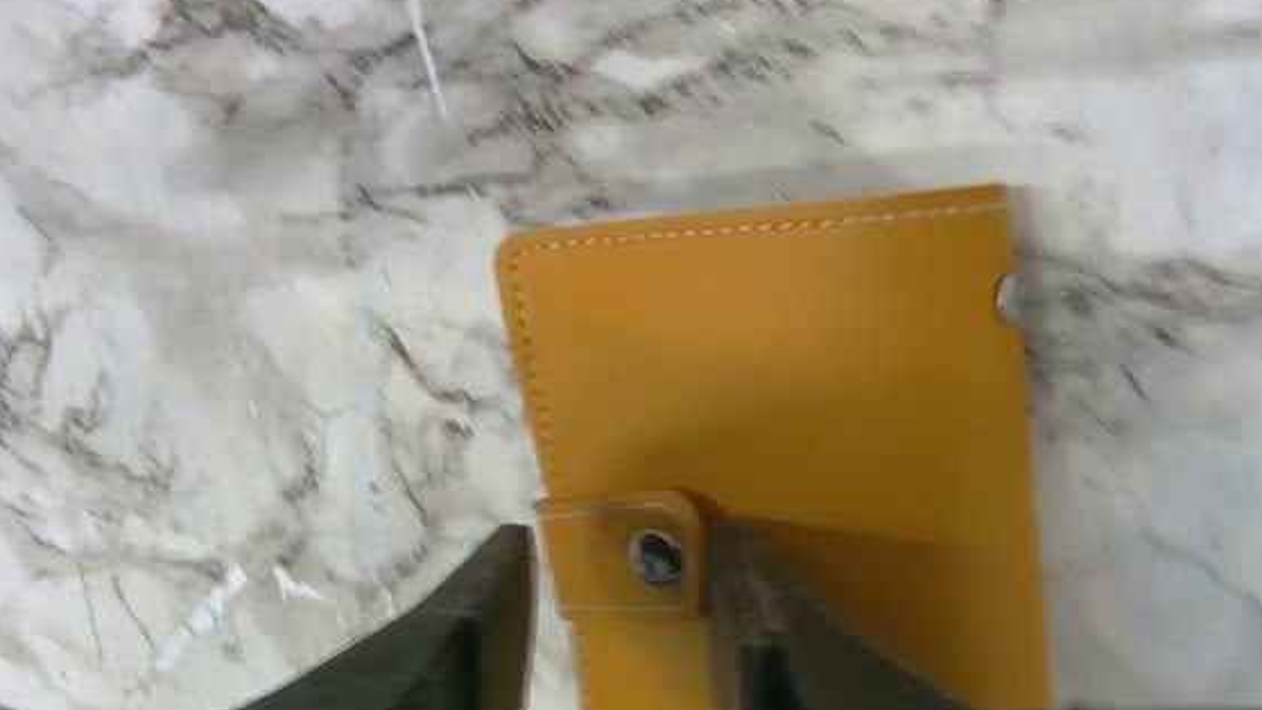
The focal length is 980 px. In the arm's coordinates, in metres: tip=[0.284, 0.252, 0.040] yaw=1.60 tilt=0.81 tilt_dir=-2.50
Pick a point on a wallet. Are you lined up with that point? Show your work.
Wallet: pixel (765, 351)
Spot straight below the gripper: (647, 532)
Gap right in the image ≈ 0.018 m
Gap up in the image ≈ 0.029 m
Image right, in the arm's axes = (cos(yaw), sin(yaw)) = (cos(1.60), sin(1.60)) = (-0.029, 1.000)
Image up, in the arm's axes = (-sin(yaw), cos(yaw)) = (-1.000, -0.029)
Move = gap right * image right + gap up * image up = 0.018 * (-0.029, 1.000) + 0.029 * (-1.000, -0.029) = (-0.030, 0.017) m
New position = tip + move = (0.284, 0.252) + (-0.030, 0.017) = (0.254, 0.269) m
Distance to move = sqrt((-0.030)^2 + 0.017^2) = 0.034 m
Lined up (within 0.02 m)? 0.034 >= 0.02, so no
